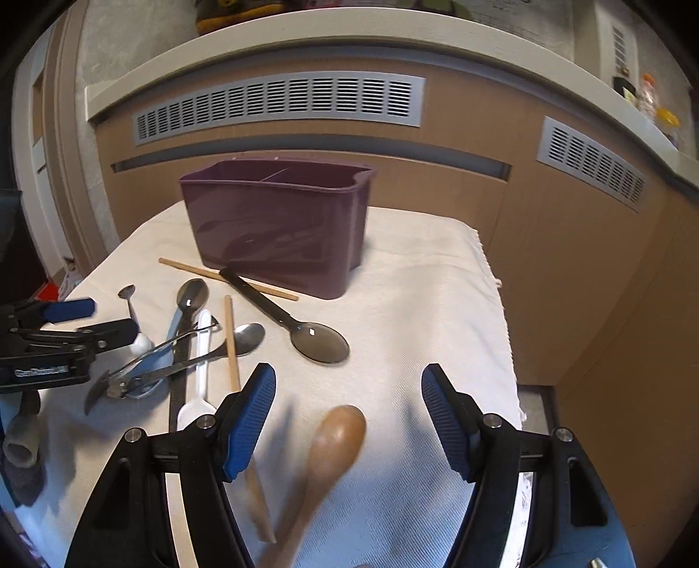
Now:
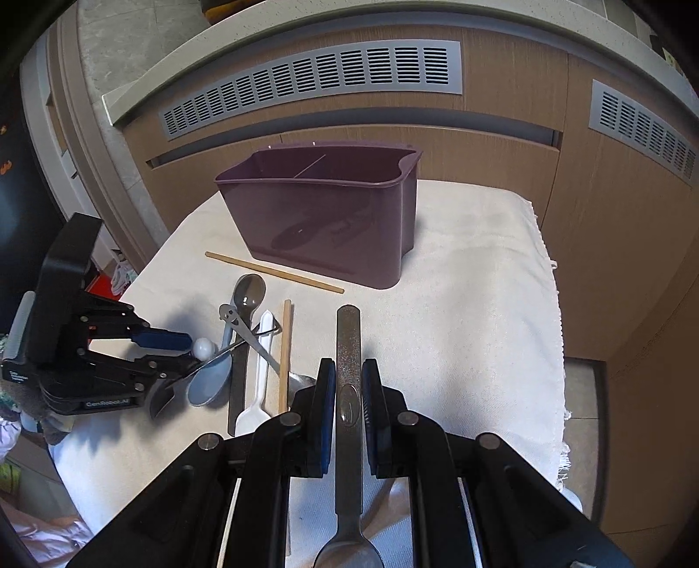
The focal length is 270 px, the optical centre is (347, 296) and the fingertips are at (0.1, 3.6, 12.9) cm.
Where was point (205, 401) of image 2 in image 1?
[143, 394]
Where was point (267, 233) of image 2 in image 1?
[220, 241]
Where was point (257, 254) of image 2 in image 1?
[208, 262]
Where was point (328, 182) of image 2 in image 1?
[286, 186]
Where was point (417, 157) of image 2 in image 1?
[371, 174]
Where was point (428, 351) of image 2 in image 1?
[377, 354]
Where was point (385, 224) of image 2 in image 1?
[336, 237]
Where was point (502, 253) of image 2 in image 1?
[449, 269]
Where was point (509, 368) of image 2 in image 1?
[460, 369]
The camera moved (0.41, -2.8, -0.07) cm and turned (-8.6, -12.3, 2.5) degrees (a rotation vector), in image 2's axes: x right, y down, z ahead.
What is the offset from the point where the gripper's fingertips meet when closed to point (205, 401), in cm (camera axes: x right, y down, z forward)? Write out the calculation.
Same point in image 1: (143, 394)
Lens distortion: too large to triangulate
Depth by eye ≈ 17.3 cm
Right of the camera ≈ -10.8 cm
Down from the camera ≈ 7.9 cm
Offset = (right, down, depth) - fingertips = (-10.8, 7.9, 17.3) - (0.1, 3.6, 12.9) = (-10.9, 4.3, 4.4) cm
Between the fingers? no
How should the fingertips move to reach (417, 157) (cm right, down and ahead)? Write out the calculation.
Same point in image 1: (371, 174)
Lens distortion: too large to triangulate
Depth by eye ≈ 19.0 cm
Right of the camera ≈ 5.6 cm
Down from the camera ≈ -11.1 cm
Offset = (right, down, depth) - fingertips = (5.6, -11.1, 19.0) - (0.1, 3.6, 12.9) = (5.5, -14.7, 6.1) cm
Between the fingers? no
